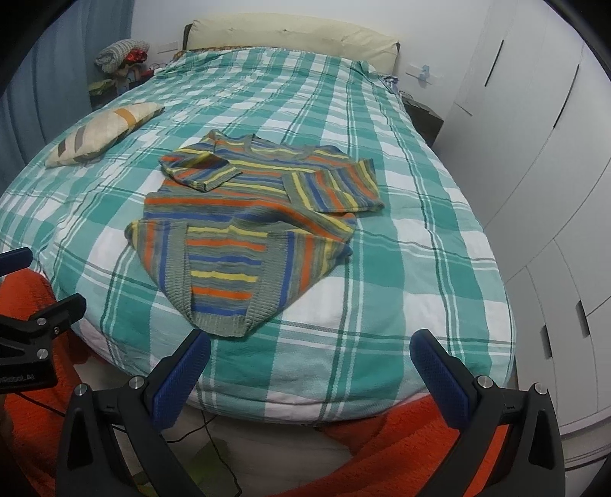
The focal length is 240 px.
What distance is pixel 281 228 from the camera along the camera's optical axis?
341 mm

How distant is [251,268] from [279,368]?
131mm

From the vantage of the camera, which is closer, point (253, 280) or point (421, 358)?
point (421, 358)

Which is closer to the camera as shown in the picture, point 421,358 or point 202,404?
point 421,358

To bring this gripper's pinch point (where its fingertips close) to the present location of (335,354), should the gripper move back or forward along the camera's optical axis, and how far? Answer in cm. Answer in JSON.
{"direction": "forward", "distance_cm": 13.8}

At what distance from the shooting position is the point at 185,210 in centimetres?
33.2

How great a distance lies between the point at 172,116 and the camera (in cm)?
57.7

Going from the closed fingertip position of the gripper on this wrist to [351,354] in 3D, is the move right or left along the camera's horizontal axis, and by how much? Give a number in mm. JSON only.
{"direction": "right", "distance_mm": 53}

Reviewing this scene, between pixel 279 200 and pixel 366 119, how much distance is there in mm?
621

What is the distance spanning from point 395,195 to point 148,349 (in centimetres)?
51.2

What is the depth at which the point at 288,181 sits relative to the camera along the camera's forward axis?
0.410 m

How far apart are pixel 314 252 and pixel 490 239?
142.1 cm

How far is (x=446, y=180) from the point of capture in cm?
52.6

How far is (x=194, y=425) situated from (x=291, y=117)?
1058 millimetres

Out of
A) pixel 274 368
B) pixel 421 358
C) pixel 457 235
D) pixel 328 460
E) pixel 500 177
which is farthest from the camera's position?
pixel 500 177

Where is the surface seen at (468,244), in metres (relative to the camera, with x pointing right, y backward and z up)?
(0.325, -0.392, 0.038)

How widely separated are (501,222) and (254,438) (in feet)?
5.404

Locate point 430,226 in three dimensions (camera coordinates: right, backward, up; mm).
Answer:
(240, -411, 73)

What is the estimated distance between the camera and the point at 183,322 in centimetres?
25.6

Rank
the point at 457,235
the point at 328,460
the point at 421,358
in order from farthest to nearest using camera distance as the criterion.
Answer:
the point at 328,460, the point at 457,235, the point at 421,358

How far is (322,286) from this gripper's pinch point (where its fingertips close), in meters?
0.175

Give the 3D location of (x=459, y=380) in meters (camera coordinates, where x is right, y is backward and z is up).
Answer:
(0.058, -0.067, -0.044)

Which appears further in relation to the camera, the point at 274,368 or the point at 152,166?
the point at 152,166

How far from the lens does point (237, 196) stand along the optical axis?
36.8cm

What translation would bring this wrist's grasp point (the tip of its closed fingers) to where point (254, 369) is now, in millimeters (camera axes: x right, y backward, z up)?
(-62, -123, -87)

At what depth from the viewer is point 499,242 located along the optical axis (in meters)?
1.072

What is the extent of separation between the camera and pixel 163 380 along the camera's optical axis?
0.067m
